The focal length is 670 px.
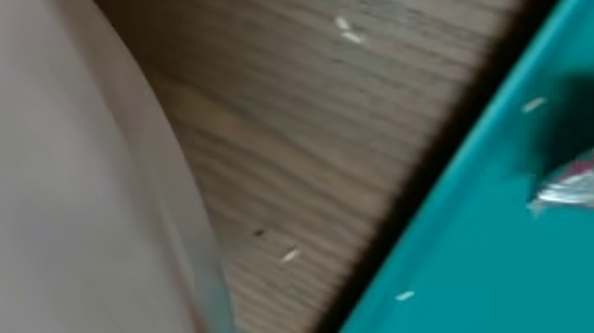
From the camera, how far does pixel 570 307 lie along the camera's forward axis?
24.2 centimetres

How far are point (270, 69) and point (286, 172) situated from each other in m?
0.034

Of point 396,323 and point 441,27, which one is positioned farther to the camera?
point 396,323

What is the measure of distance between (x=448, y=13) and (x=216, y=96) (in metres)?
0.075

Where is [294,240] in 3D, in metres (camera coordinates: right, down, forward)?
(-0.001, 0.025, 0.228)

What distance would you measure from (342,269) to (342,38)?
0.256 ft

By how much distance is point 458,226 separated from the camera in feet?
0.751

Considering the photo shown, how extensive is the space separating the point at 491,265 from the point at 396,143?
0.055 metres

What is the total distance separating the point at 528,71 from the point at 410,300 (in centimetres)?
8.5

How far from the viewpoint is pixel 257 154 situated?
0.718ft

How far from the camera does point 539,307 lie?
24.1 cm

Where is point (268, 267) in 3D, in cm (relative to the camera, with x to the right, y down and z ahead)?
(-1.0, 3.5, 23.1)

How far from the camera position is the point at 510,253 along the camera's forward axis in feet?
0.768

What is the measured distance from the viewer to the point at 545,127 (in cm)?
22.2

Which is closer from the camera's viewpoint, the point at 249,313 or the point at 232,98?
the point at 232,98

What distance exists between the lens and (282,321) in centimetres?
23.7

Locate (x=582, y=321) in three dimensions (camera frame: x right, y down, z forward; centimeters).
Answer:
(10.0, 5.5, 24.4)

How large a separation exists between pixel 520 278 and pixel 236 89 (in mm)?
116

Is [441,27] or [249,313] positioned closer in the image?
[441,27]

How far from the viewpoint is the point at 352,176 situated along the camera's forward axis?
224 mm

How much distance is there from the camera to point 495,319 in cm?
24.1
